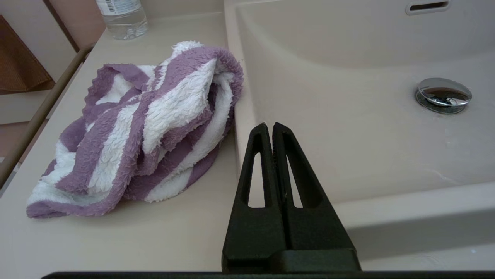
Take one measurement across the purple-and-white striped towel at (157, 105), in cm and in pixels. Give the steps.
Actual size ≈ 14.2 cm
Endpoints: (105, 213), (189, 41)
Size in pixels = sqrt((189 - 105)^2 + (213 - 41)^2) = 191 px
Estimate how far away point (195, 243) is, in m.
0.19
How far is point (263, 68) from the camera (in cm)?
37.4
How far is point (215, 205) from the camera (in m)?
0.21
